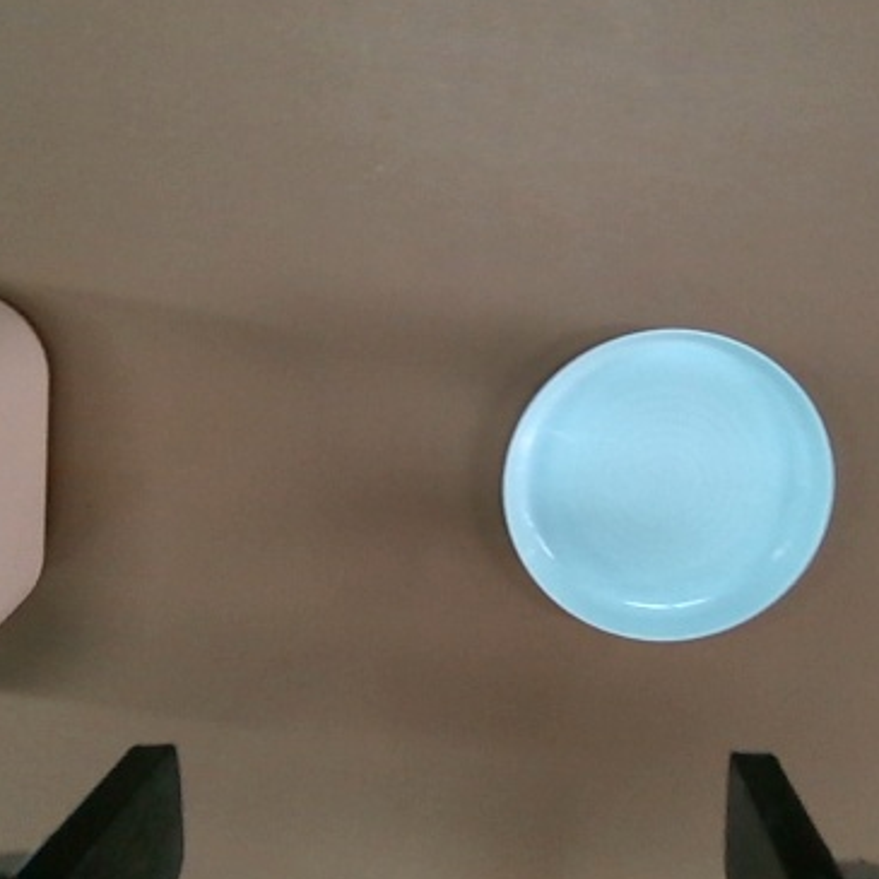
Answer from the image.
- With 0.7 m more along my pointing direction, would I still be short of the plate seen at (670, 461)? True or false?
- False
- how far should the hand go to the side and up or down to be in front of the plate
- 0.098 m to the right and 0.002 m up should do it.
